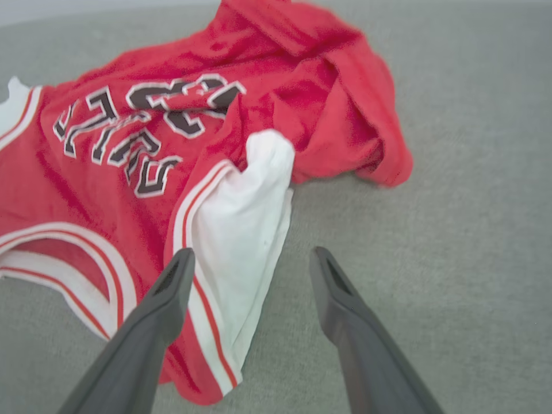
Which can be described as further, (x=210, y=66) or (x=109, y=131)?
(x=210, y=66)

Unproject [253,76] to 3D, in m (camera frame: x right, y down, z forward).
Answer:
(-0.019, -0.106, 0.240)

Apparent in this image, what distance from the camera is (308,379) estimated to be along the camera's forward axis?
0.546 feet

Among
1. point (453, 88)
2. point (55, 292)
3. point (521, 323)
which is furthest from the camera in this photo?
point (453, 88)

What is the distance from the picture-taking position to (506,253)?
0.187m

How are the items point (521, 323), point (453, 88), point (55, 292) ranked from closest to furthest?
point (521, 323), point (55, 292), point (453, 88)

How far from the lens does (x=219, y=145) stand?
0.638 ft

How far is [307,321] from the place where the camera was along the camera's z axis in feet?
0.583

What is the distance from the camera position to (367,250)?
0.632 ft

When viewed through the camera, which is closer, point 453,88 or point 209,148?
point 209,148

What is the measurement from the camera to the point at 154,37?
1.092ft

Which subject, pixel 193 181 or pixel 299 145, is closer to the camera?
pixel 193 181

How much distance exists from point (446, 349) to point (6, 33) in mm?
684

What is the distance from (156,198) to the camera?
0.637 ft

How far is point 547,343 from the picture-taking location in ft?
0.543

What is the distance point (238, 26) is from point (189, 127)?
9.5 cm

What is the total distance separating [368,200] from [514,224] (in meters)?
0.091

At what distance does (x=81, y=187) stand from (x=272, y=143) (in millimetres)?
153

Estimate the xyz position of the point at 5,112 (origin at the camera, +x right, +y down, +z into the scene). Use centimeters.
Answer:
(-29.4, -10.4, 28.2)

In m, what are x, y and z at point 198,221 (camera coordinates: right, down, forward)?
(-0.044, 0.008, 0.158)

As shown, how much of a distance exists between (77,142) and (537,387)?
34.0 centimetres

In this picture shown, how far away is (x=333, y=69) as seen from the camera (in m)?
0.228

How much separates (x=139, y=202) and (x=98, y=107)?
108 mm
